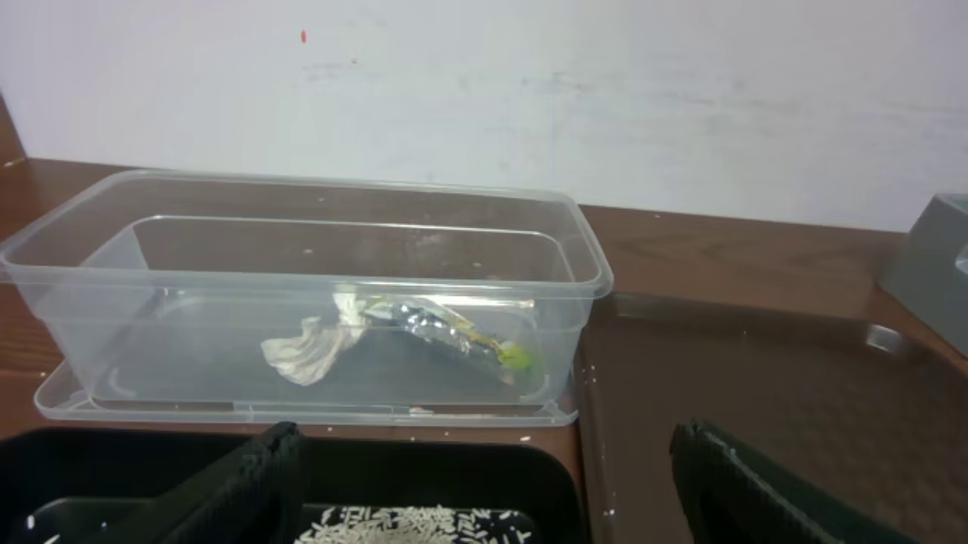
Query: In which lateral direction, left or right, does the black tray located at [82, 475] sit relative to the gripper? Reply in plain English.
Result: Confirmed: left.
Query: The black tray located at [82, 475]: how far in front of the fingers, along the direction the hand points in cm? Roughly is fine. Reply in plain English.
Result: Roughly 10 centimetres.
